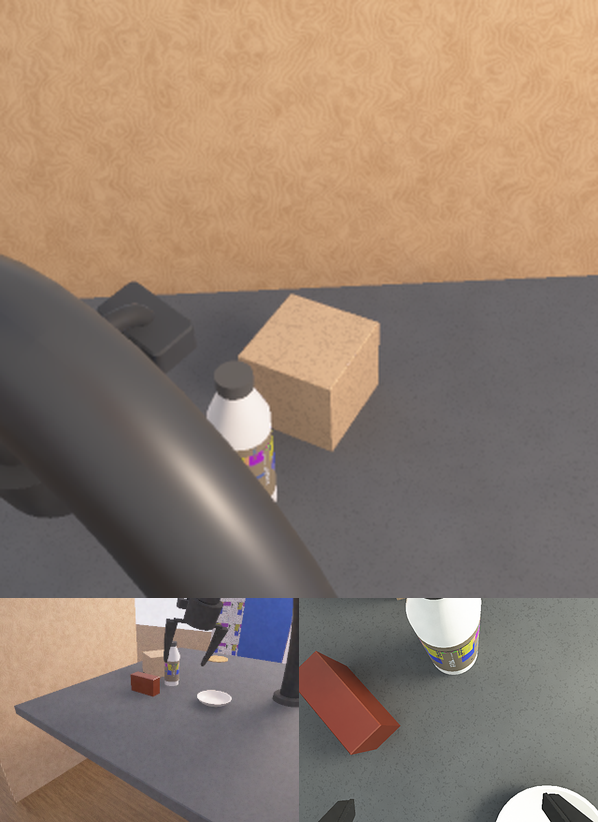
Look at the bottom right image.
In which direction and by how much should the end effector translate sideways to align with the block at (343, 703)?
A. 86 millimeters to the right
B. 86 millimeters to the left
Answer: B
Where does the bottle sit relative to the end effector, in its frame, along all three axes?
A. 1 millimeter to the left, then 103 millimeters down, then 28 millimeters forward
B. 1 millimeter to the left, then 103 millimeters up, then 28 millimeters forward
Answer: B
So how far away from us is the block at (343, 703) in this picture?
A. 207 millimeters
B. 446 millimeters
Answer: A
